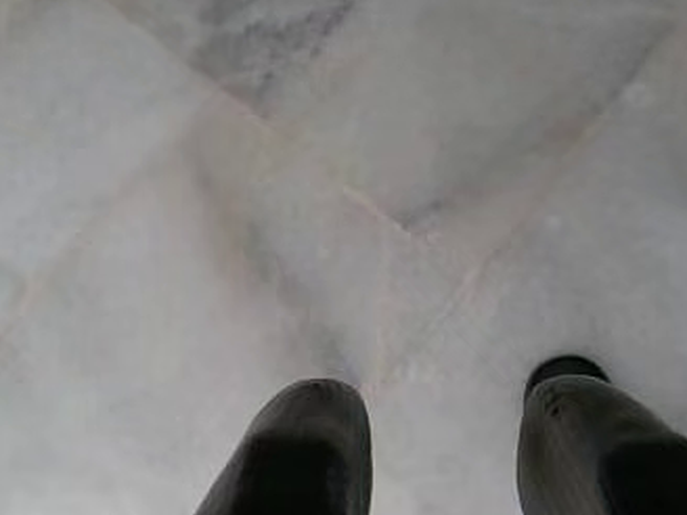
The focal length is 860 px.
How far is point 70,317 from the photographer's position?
72.0cm

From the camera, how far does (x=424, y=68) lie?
669 mm

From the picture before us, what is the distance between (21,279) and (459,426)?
38.6 centimetres

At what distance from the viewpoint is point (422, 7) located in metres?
0.67

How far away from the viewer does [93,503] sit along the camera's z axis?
0.71 metres

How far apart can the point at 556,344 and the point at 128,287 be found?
347 millimetres

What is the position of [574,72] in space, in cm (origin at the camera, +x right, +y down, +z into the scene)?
(17.3, -13.8, 64.6)

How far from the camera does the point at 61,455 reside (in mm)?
715

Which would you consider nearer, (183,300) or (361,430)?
(361,430)

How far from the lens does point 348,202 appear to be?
674 millimetres

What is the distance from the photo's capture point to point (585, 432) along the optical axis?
0.08 m

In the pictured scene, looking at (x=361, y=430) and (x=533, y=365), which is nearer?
(x=361, y=430)

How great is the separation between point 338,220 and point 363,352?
0.345ft

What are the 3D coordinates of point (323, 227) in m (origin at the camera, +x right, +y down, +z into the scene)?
(-0.015, -0.023, 0.677)

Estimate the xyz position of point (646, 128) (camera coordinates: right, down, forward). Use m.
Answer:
(0.224, -0.095, 0.632)

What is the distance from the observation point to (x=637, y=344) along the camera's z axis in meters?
0.62

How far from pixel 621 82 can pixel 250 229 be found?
0.30 m

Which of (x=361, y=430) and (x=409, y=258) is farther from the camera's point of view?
(x=409, y=258)

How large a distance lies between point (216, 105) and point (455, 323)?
0.26 m

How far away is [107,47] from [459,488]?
457mm

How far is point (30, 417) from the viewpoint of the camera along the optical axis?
2.371ft
